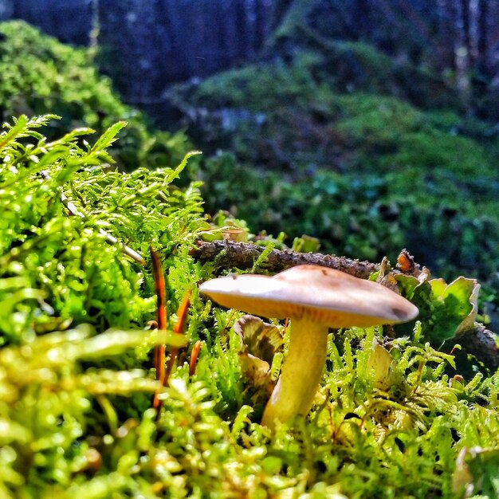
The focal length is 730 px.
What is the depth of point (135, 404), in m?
0.145
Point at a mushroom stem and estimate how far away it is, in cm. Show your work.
Position in the image: (298, 373)
Edge pixels: (273, 428), (316, 322)
Apparent size = √((316 − 273)² + (428 − 322)²) = 114 px
True size ≈ 2.5 cm
Distance = focal length × true size / apparent size = 730 × 2.5 / 114 = 16.0 cm
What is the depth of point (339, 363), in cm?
18.5
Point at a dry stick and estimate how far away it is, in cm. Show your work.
Position in the image: (273, 259)
Edge pixels: (190, 251), (379, 269)
Apparent size = √((379 − 190)² + (269 − 251)²) = 190 px
True size ≈ 5.7 cm
Distance = focal length × true size / apparent size = 730 × 5.7 / 190 = 21.9 cm
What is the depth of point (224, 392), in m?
0.166
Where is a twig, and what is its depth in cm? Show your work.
Position in the image: (160, 321)
Edge pixels: (151, 246), (159, 406)
Apparent size = √((159 − 151)² + (406 − 246)²) = 160 px
True size ≈ 3.5 cm
Distance = focal length × true size / apparent size = 730 × 3.5 / 160 = 16.0 cm
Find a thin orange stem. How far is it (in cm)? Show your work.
Position in the image: (178, 331)
Edge pixels: (166, 385), (188, 289)
Apparent size = √((188 − 166)² + (385 − 289)²) = 98 px
True size ≈ 2.1 cm
Distance = focal length × true size / apparent size = 730 × 2.1 / 98 = 15.6 cm
